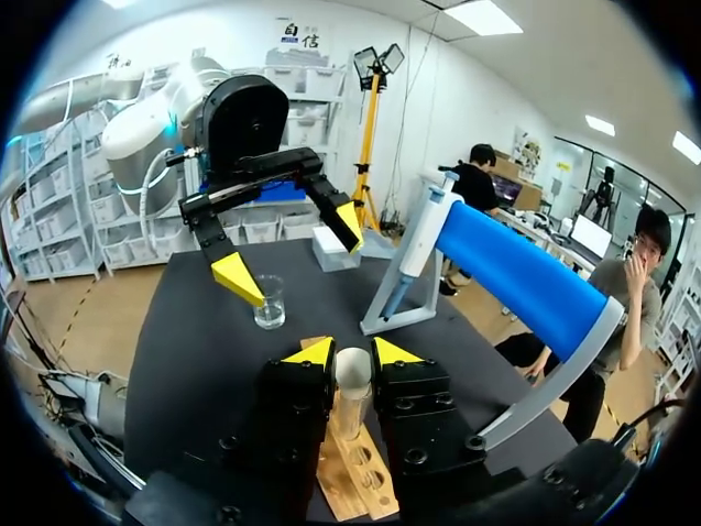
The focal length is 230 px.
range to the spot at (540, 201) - 2.9 m
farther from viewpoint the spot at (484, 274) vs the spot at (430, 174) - the spot at (430, 174)
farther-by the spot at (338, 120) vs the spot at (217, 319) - 1.4 m
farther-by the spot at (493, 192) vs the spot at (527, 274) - 1.1 m
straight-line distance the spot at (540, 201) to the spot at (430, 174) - 2.5 m
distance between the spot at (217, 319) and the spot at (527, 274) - 0.5 m
